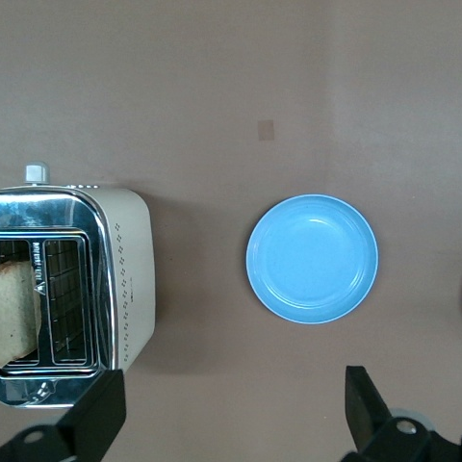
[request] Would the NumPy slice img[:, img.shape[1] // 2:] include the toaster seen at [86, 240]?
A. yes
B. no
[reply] B
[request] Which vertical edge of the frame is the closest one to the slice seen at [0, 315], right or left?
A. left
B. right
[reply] A
